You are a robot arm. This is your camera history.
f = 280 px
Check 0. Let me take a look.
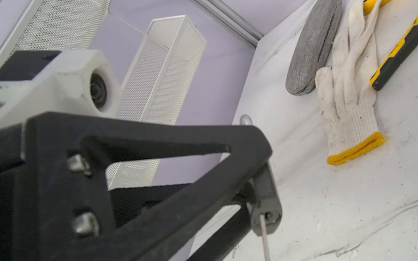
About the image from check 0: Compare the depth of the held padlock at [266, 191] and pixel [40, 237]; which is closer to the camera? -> pixel [40, 237]
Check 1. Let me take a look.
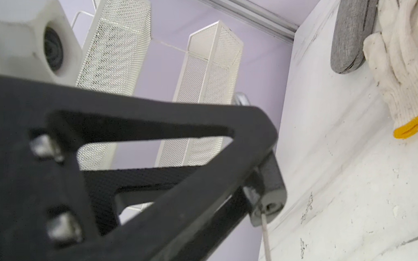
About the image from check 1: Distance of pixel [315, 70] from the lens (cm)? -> 49.1 centimetres
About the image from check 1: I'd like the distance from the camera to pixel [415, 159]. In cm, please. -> 21.5 centimetres
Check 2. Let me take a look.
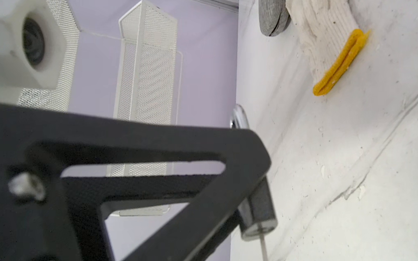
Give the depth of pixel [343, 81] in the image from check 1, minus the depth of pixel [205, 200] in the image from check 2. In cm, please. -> 29.9 centimetres
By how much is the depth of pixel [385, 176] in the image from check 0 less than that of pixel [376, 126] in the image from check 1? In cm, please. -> 5.7 centimetres
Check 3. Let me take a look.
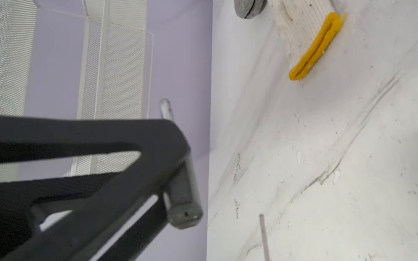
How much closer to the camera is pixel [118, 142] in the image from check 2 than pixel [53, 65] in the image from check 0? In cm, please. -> 7.7 centimetres
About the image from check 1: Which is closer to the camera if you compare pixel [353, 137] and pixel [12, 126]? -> pixel [12, 126]
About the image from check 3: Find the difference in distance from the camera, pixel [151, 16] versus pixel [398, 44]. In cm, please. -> 51.3 centimetres
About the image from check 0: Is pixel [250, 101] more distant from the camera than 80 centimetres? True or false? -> false
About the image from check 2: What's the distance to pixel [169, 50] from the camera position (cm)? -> 51.7 centimetres
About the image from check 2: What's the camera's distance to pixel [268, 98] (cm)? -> 39.7 centimetres
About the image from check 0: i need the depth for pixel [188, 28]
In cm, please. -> 52.2 centimetres
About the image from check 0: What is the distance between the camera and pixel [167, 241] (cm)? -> 8.3 centimetres
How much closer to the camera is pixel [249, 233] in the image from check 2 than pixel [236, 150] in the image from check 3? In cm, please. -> 31.2 centimetres
